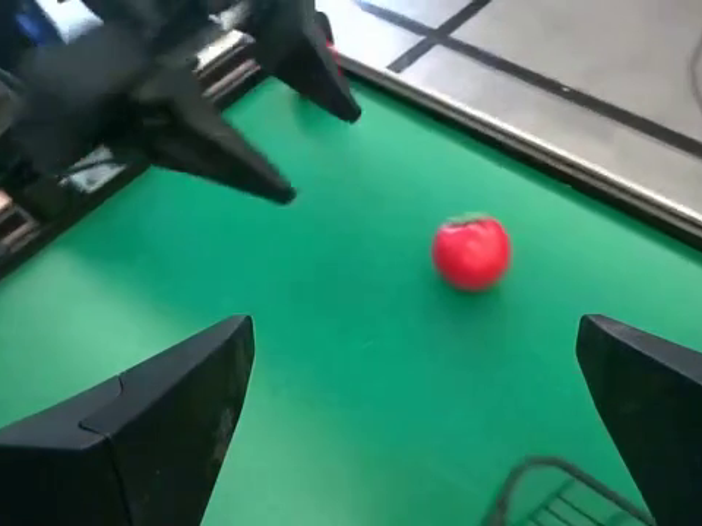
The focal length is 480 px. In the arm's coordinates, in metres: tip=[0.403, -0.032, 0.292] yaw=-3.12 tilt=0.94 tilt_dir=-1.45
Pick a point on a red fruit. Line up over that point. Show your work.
Red fruit: pixel (470, 241)
Where the gripper would land: (452, 500)
Offset right in the picture ≈ 0.030 m
Offset up in the picture ≈ 0.191 m
Picture right, in the arm's axes = (cos(yaw), sin(yaw)) = (cos(-3.12), sin(-3.12)) = (-1.000, -0.022)
Picture up, in the arm's axes = (-sin(yaw), cos(yaw)) = (0.022, -1.000)
Move = offset right × picture right + offset up × picture up = 0.030 × (-1.000, -0.022) + 0.191 × (0.022, -1.000) = (-0.026, -0.192) m
New position = tip + move = (0.403, -0.032) + (-0.026, -0.192) = (0.377, -0.224) m
Distance to move = √((-0.026)² + (-0.192)²) = 0.194 m
Lined up to begin with (within 0.02 m)? 0.194 ≥ 0.02, so no
